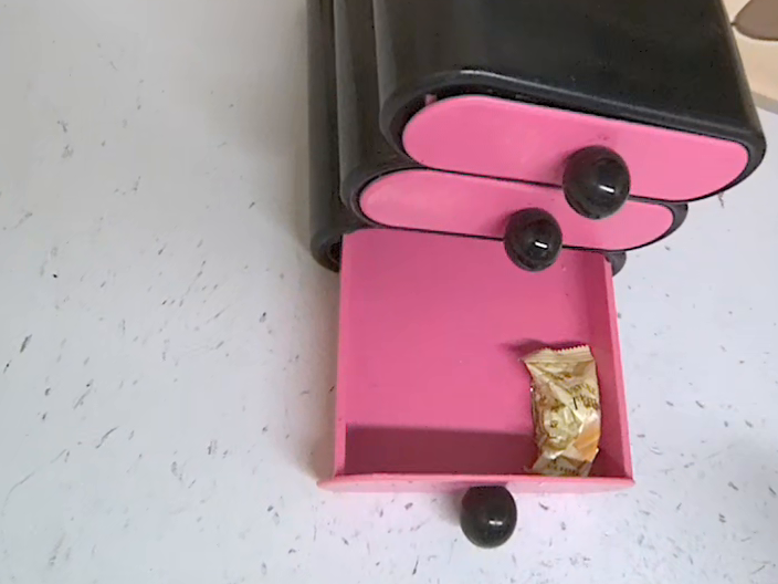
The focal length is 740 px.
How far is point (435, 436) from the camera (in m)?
0.408
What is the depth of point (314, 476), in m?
0.377
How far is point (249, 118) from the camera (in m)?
0.445
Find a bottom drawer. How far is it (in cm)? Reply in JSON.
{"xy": [447, 317], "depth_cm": 43.9}
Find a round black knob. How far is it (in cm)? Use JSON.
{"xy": [593, 175], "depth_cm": 33.1}
